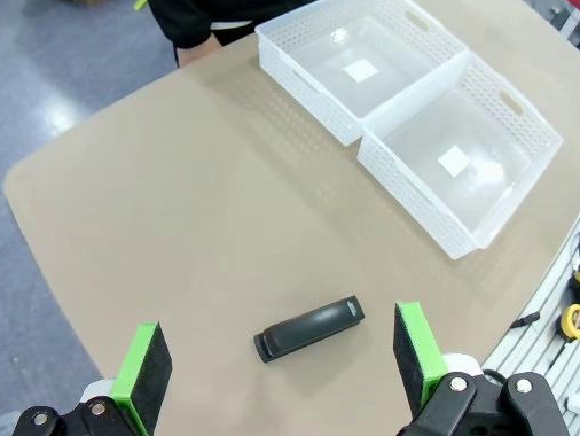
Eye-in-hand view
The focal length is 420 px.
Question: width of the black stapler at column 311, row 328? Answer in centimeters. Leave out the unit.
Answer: 3.2

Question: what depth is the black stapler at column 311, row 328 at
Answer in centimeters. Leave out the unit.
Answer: 41.2

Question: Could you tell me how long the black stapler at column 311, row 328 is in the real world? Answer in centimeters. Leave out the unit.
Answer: 11.8

